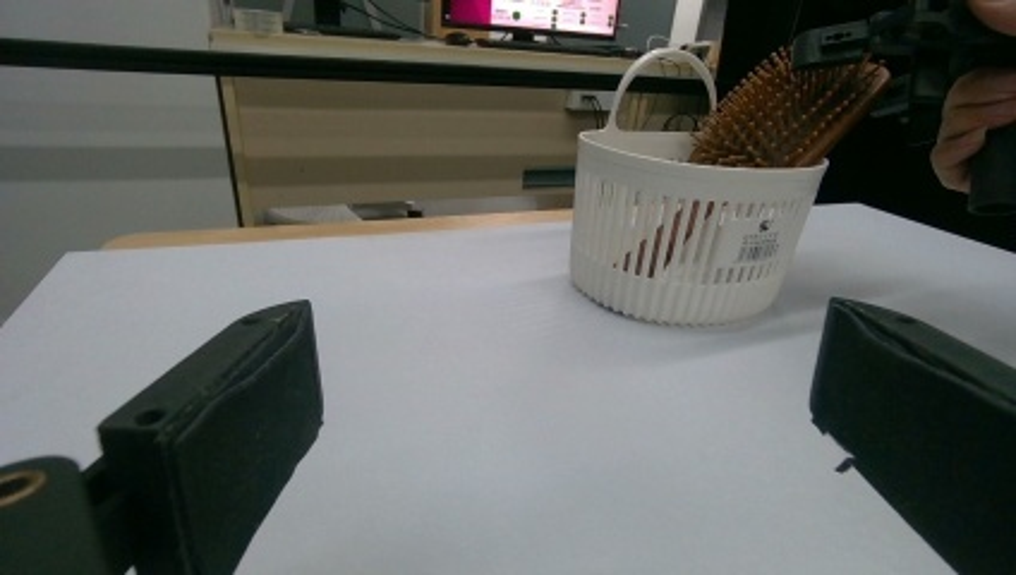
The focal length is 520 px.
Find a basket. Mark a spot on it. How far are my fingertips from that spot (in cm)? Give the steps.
Where the fingertips would meet: at (553, 322), depth ≈ 11.4 cm
Basket: at (686, 228), depth ≈ 29.4 cm
Ahead = object depth − fingertip depth = 29.4 − 11.4 = 18.0 cm
Right of the fingertips ≈ 9.1 cm
Down from the fingertips ≈ -4.1 cm
Total distance = √(ahead² + right² + down²) = √(18.0² + 9.1² + (-4.1)²) = 20.6 cm
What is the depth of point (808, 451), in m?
0.230
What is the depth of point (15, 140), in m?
1.085
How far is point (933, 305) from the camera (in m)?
0.386
